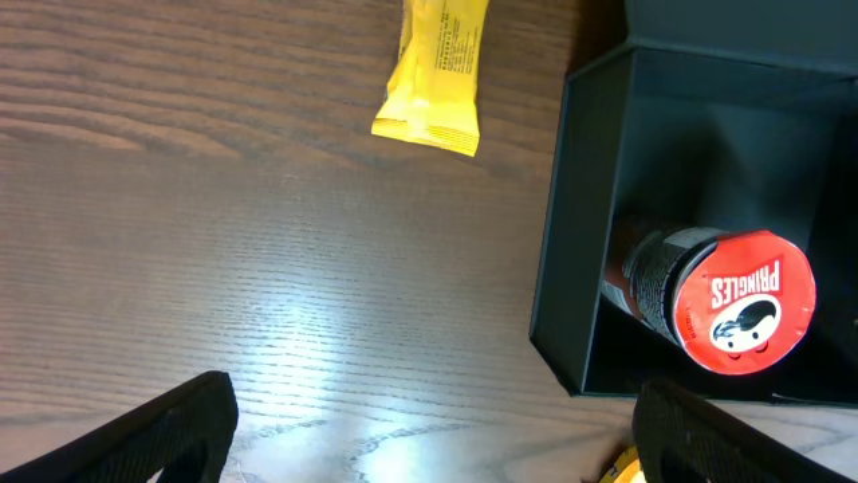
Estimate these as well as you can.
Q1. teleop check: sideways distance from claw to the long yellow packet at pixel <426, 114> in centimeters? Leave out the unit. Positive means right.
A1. -0.3

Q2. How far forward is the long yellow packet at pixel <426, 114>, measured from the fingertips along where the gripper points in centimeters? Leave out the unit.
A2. 19.4

